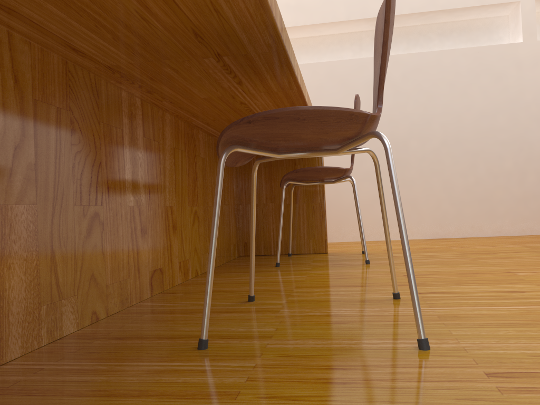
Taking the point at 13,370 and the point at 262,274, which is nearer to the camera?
the point at 13,370

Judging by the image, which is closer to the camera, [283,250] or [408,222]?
[283,250]

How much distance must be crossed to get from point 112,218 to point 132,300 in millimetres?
230

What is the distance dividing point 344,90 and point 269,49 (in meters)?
2.24

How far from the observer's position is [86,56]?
95 centimetres

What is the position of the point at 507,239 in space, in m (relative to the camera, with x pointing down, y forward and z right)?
(0.21, 2.66, 1.35)

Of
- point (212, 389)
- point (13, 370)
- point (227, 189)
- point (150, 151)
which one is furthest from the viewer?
point (227, 189)

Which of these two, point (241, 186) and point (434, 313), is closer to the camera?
point (434, 313)

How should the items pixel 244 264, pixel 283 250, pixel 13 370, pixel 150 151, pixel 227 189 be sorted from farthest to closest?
pixel 283 250 → pixel 227 189 → pixel 244 264 → pixel 150 151 → pixel 13 370

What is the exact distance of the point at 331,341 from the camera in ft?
2.61

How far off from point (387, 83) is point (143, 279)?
7.62ft

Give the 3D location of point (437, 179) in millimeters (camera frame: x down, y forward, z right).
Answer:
(-147, 3000, 1077)

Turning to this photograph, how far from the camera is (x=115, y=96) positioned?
117 centimetres

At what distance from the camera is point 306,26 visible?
3.18 m

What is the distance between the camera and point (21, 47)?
83 cm

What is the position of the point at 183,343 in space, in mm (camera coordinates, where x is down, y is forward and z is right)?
(249, 825, -152)

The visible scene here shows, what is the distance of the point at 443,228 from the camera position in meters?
2.99

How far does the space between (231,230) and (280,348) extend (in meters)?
1.52

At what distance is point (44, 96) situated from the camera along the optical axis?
889 millimetres

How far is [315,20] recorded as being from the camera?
3141mm

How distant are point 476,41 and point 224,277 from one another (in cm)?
257

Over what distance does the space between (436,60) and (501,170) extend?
815 mm

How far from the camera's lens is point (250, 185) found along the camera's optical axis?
242cm
